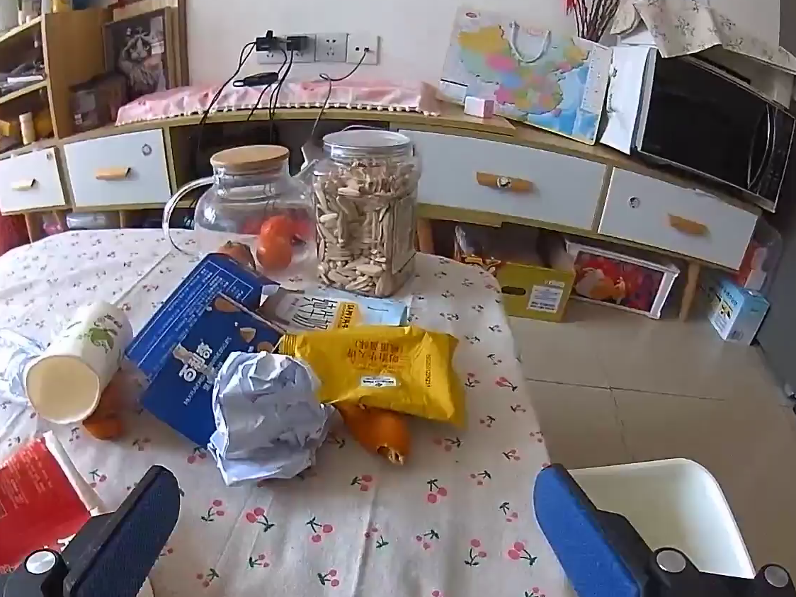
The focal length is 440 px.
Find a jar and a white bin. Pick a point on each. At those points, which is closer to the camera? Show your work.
Jar: pixel (365, 180), depth ~ 36.5 cm
White bin: pixel (675, 505), depth ~ 33.1 cm
Compare the depths: 33.1 < 36.5
Answer: white bin
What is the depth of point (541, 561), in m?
0.218
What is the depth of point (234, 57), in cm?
98.8
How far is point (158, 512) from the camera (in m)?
0.094
